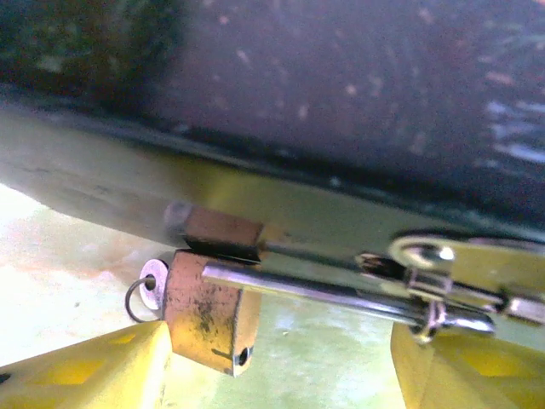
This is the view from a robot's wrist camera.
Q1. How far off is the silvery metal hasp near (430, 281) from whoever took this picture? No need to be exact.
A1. roughly 51 millimetres

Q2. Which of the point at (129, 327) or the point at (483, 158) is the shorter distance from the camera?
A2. the point at (483, 158)

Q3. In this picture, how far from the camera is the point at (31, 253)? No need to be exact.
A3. roughly 115 millimetres

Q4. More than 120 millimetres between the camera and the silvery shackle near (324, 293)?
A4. no

